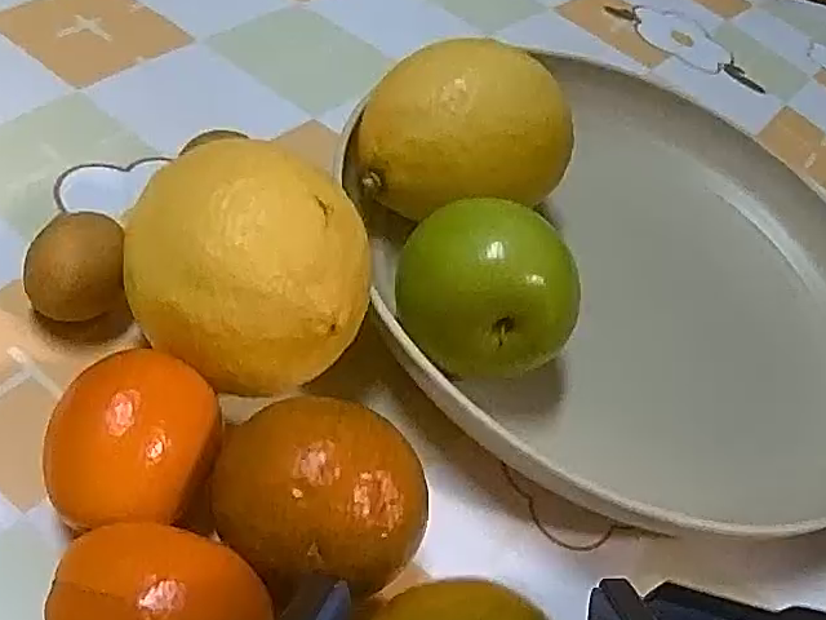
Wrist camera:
Operator: If the arm must stay on the far side of the green apple from the darker orange at (316, 494), which side of the green apple should it be on, right or left?
Robot: right
Operator: Working left-to-right across the frame, which of the green apple and the darker orange at (316, 494) gets handled last, the green apple or the darker orange at (316, 494)?
Robot: the green apple
Operator: Suppose the mandarin at (129, 435) gets flicked horizontally so it leaves the picture as soon as possible. Does it go left or right?
Robot: left
Operator: Suppose the wrist-camera picture is spun 180 degrees. Of the darker orange at (316, 494) or the green apple, which ends up closer to the image's top?
Robot: the darker orange
